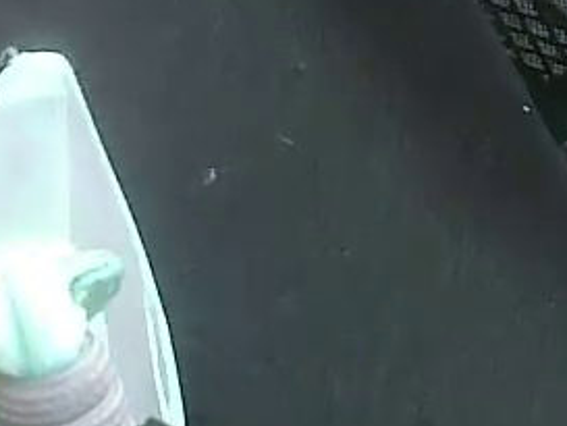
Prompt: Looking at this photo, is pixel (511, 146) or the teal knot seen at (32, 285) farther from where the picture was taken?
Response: Pixel (511, 146)

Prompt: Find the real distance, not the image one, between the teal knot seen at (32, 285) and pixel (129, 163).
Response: About 27.8 cm

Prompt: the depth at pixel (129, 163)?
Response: About 39.1 cm

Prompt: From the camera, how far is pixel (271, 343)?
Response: About 39.3 cm

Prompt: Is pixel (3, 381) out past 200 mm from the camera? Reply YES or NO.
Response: NO

